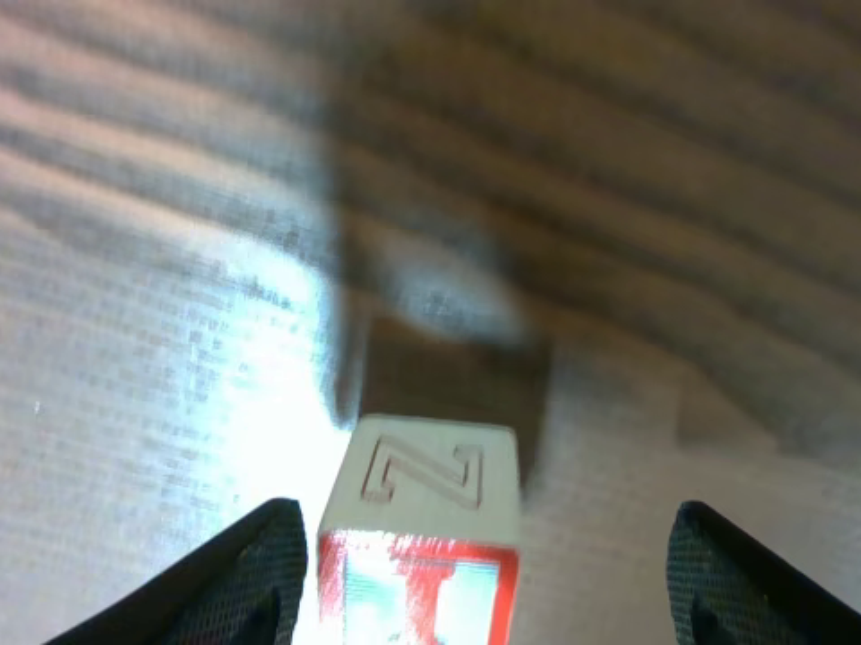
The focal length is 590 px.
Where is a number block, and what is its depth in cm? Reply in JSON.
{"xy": [418, 534], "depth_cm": 8.2}
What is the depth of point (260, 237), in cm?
9.5
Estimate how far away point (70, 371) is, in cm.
10.5
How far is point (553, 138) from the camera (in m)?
0.089
